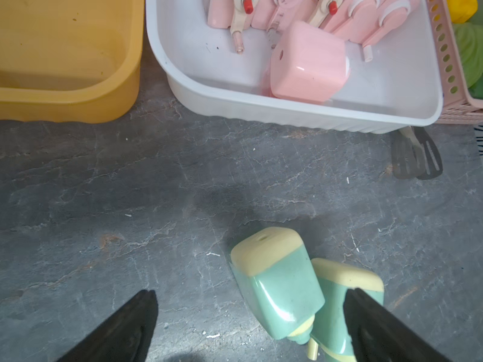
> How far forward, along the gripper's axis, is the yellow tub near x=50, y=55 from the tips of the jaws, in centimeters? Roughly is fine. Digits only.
16
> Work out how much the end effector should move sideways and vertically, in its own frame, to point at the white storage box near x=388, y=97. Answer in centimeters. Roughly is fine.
22 to the right, 6 up
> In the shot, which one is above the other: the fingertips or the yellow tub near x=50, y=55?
The yellow tub near x=50, y=55
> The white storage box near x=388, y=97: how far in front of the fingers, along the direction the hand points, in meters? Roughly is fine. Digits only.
0.28
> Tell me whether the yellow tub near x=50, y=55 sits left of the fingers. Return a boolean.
True
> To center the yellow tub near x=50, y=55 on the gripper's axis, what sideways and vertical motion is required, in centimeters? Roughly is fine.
19 to the left, 10 up
